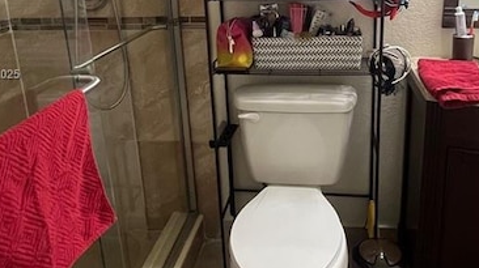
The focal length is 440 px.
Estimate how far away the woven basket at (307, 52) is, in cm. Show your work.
Opposite edges: (253, 53), (363, 54)
True size ≈ 38.8 cm
Size in pixels = √((363 − 253)² + (54 − 53)²) = 110 px
Depth = focal length × true size ÷ size in pixels = 440 × 38.8 ÷ 110 = 155.2 cm
